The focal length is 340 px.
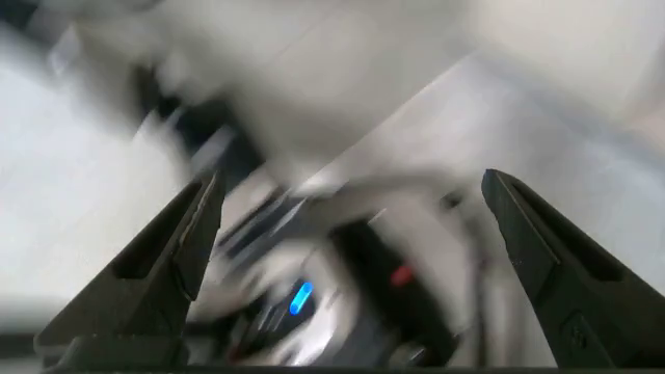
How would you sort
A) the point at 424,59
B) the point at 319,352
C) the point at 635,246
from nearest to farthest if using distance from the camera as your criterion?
the point at 319,352 < the point at 635,246 < the point at 424,59

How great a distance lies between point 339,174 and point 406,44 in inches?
15.75

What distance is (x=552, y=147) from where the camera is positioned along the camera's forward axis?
2.528 ft

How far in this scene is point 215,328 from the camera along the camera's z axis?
1.358 feet

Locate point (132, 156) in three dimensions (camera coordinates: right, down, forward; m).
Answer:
(-0.409, -0.062, 0.693)

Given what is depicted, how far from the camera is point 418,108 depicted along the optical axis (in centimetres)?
95.7

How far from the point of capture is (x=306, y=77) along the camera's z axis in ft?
2.50

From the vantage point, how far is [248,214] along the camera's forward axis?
19.32 inches

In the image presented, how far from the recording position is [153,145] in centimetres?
70.1

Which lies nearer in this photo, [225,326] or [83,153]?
[225,326]

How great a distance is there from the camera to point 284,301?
43.2 cm

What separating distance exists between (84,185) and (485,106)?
94.4cm

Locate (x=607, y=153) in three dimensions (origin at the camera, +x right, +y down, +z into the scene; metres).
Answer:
(0.575, -0.070, 0.711)

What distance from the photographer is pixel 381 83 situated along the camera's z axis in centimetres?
87.4

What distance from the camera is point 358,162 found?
996 millimetres

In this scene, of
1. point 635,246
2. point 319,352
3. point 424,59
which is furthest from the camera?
point 424,59

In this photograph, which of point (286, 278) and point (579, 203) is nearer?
point (286, 278)

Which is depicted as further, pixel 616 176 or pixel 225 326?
pixel 616 176

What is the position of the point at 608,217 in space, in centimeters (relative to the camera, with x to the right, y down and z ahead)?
(54.8, 6.1, 67.4)

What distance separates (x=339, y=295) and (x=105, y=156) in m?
0.56

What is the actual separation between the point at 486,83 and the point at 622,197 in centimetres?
40.3

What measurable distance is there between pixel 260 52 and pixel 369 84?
302 mm

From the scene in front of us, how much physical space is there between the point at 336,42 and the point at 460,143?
1.328 feet
